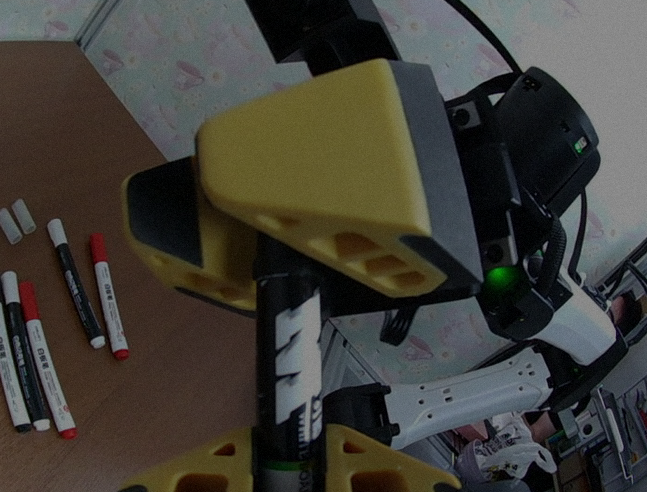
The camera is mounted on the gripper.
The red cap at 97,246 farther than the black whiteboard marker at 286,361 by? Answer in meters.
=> 0.295 meters
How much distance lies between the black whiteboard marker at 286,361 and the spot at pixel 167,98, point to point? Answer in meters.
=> 0.690 meters
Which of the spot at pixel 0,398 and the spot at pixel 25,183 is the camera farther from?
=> the spot at pixel 25,183
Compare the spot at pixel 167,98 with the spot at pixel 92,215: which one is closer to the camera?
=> the spot at pixel 92,215
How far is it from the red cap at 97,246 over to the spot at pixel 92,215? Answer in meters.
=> 0.058 meters
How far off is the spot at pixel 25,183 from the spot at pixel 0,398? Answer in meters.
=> 0.245 meters
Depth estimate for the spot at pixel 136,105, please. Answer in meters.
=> 0.652 meters
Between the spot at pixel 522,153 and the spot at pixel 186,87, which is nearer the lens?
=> the spot at pixel 522,153
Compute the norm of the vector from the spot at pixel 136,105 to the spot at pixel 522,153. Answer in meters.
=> 0.699 meters
